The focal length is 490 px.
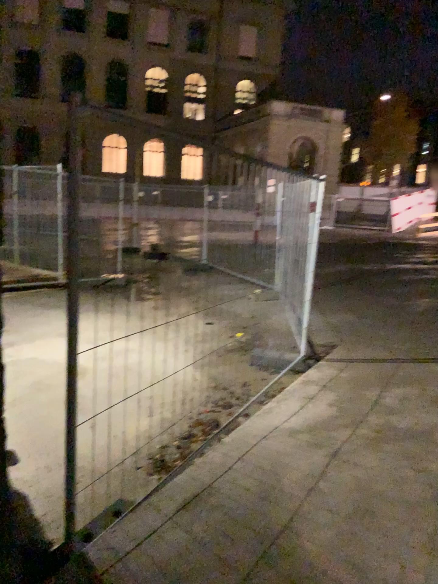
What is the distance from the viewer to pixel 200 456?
2.86m

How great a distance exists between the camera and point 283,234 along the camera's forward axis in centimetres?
413

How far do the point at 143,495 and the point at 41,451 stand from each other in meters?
1.05

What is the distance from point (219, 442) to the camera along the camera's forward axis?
10.0 feet

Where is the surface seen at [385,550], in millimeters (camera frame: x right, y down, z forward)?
(729, 1150, 2117)

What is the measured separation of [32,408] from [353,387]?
2.70 metres

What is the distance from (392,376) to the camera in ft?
15.5

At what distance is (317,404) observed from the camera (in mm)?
3861

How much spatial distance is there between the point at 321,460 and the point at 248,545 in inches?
38.0

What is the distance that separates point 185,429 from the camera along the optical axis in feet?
11.0

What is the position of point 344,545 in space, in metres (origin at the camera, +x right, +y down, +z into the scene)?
(0.55, 1.13, 2.12)

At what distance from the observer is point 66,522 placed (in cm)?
199

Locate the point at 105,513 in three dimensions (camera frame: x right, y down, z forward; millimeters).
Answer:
(-534, 1074, 2293)

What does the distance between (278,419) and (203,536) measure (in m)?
1.49

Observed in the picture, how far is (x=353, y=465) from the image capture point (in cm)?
286

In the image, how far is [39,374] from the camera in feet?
14.3

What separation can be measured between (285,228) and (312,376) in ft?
4.77
